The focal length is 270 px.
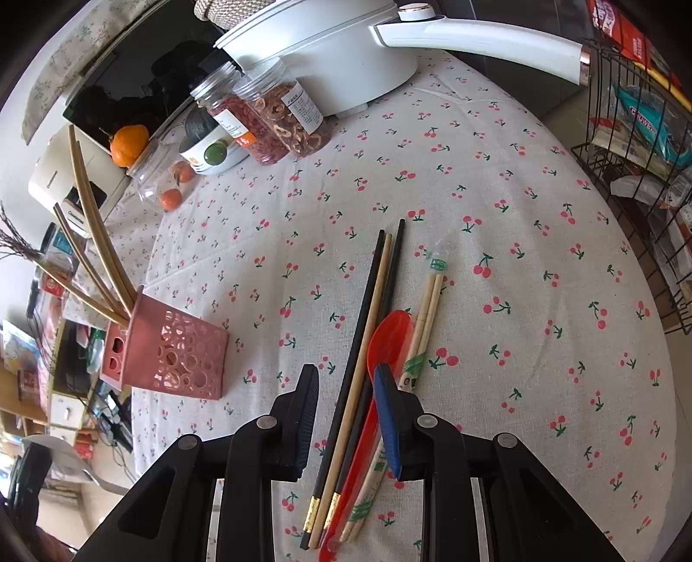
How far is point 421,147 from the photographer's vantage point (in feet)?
0.694

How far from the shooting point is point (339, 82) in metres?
0.219

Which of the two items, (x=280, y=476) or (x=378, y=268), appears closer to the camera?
(x=280, y=476)

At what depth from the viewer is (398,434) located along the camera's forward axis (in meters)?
0.071

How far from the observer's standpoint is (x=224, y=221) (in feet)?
0.980

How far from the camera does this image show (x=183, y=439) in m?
0.066

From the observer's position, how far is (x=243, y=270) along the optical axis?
0.251 metres

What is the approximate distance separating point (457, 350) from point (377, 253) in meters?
0.089

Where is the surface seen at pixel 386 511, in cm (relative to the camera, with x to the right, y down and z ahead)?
(2.4, 12.9, 12.9)

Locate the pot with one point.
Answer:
(328,56)

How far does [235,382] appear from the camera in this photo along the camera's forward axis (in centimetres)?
21.1

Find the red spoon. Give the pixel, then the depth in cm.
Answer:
(387, 334), 15.8 cm

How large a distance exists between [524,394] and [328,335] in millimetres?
137

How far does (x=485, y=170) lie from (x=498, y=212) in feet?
0.150

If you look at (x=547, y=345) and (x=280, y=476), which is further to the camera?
(x=547, y=345)

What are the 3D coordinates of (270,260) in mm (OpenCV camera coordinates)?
(-73, -42, 240)

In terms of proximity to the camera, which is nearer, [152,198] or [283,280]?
[283,280]

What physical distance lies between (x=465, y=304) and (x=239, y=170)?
13.77 inches

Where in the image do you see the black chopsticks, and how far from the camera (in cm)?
[358,330], 17.6 cm

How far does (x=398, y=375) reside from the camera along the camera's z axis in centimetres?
15.2
